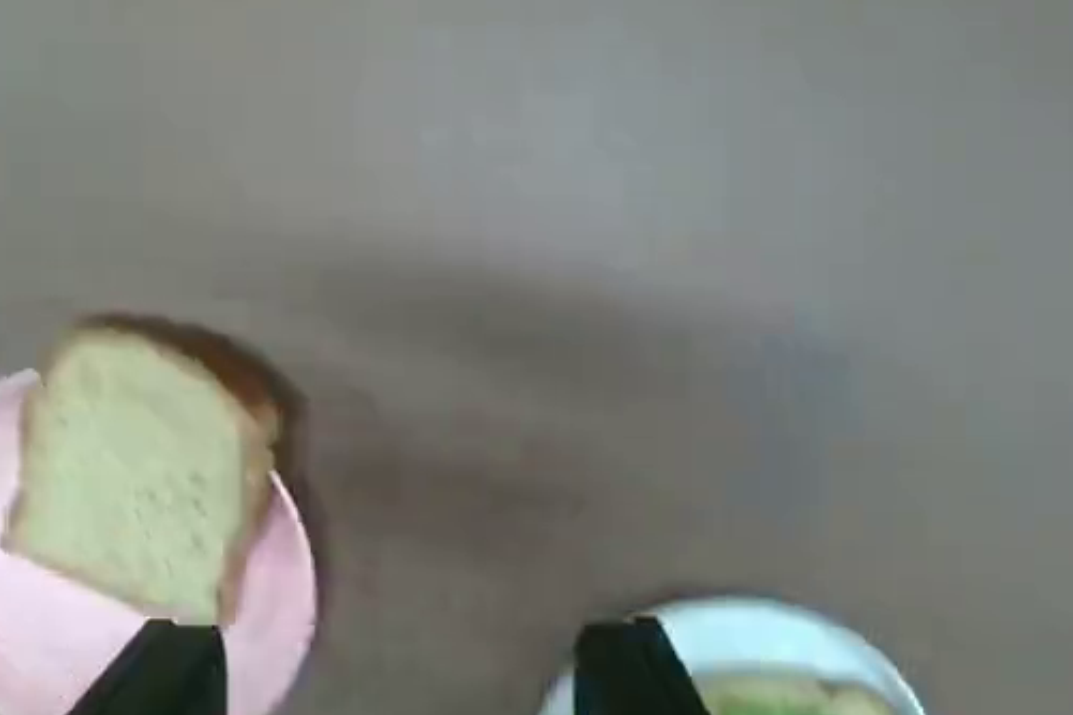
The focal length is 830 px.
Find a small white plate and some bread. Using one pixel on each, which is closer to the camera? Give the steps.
Small white plate: at (731, 634), depth ≈ 38.3 cm
Bread: at (148, 433), depth ≈ 34.6 cm
Depths: 34.6 < 38.3
Closer: bread
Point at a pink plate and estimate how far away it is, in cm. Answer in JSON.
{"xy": [26, 636], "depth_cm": 41.0}
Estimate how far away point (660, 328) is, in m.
0.365
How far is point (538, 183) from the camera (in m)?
0.359
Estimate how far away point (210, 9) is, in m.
0.359
